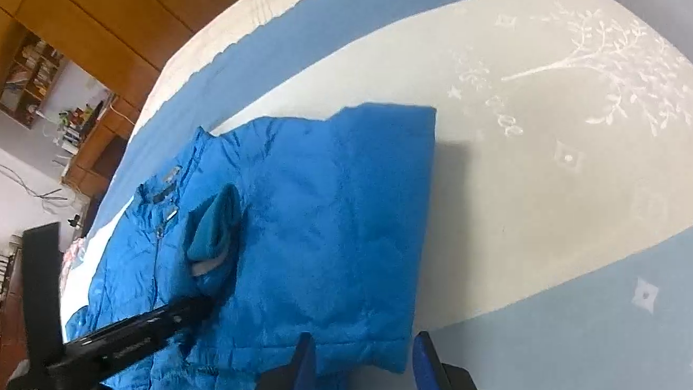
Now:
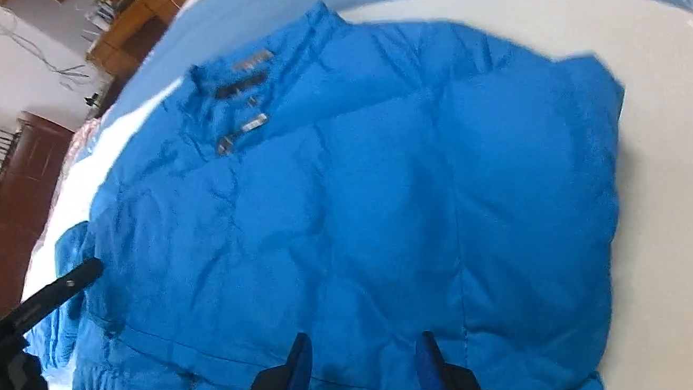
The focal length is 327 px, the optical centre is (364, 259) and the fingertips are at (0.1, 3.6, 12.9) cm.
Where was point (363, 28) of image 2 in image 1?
[219, 138]
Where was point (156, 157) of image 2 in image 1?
[125, 248]
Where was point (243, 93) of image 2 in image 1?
[167, 197]
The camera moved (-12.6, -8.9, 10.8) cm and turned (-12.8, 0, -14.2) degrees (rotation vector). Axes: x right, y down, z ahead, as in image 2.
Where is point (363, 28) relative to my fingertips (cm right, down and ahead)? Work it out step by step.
Match in image 1: (219, 138)
Lens distortion: too large to triangulate
Estimated depth ≈ 19.6 cm
Right of the camera ≈ -0.1 cm
Down from the camera ≈ -16.9 cm
From the fingertips = (right, down, depth) − fingertips = (-0.1, -16.9, 19.6) − (0.1, 3.6, 12.9) = (-0.2, -20.5, 6.7) cm
Between the fingers? no
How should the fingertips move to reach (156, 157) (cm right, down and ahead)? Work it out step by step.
Match in image 1: (125, 248)
Lens distortion: too large to triangulate
Estimated depth ≈ 25.1 cm
Right of the camera ≈ -19.6 cm
Down from the camera ≈ -9.6 cm
From the fingertips = (right, down, depth) − fingertips = (-19.6, -9.6, 25.1) − (0.1, 3.6, 12.9) = (-19.7, -13.2, 12.2) cm
Between the fingers? no
